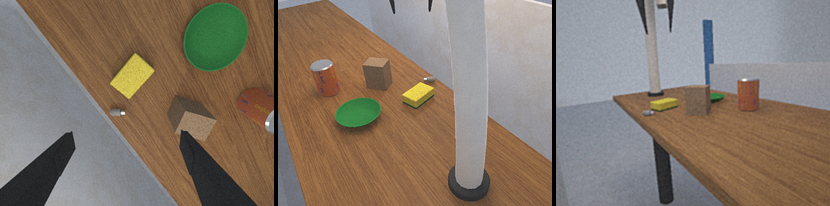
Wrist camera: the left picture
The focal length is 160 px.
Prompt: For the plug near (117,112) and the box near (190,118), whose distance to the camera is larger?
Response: plug

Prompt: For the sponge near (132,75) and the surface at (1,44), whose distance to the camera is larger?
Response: surface at (1,44)

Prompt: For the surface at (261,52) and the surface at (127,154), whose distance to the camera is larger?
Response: surface at (127,154)

